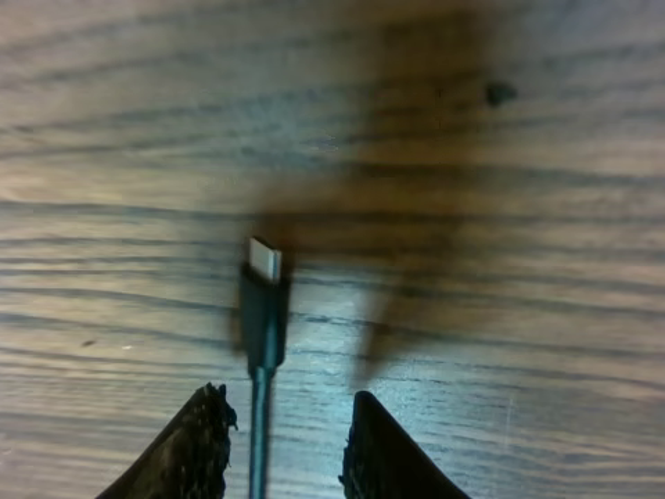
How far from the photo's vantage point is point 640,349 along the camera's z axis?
0.096 m

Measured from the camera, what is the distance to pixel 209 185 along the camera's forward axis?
8.8 centimetres

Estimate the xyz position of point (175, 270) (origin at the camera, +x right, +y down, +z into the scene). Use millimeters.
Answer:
(-35, 5, 97)

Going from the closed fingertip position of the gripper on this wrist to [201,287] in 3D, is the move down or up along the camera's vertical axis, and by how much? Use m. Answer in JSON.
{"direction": "up", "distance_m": 0.026}

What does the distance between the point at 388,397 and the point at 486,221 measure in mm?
47

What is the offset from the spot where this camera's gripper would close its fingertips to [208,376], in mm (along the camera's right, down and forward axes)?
(-22, -3, 14)

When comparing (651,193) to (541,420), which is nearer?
(651,193)

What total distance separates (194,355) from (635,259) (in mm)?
94

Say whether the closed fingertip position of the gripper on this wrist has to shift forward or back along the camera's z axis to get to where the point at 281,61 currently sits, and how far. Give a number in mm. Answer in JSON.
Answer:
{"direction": "back", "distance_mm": 17}

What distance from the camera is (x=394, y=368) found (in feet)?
0.337

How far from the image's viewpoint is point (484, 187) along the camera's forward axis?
0.276 feet

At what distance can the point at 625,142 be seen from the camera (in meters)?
0.079

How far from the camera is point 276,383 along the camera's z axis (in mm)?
107

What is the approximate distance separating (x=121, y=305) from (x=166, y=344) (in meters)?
0.014

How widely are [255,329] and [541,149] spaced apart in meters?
0.066

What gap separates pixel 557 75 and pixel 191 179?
0.067m

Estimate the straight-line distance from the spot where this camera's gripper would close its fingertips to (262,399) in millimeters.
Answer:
17

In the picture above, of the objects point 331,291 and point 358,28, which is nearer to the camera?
point 358,28

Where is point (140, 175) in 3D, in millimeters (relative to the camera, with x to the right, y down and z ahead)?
(-39, -15, 88)

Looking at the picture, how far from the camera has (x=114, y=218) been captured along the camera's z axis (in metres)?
0.092

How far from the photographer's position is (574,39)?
7.3cm

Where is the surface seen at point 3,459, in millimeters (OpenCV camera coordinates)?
(-102, 65, 131)

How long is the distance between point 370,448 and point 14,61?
97mm

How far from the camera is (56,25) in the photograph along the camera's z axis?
77 millimetres
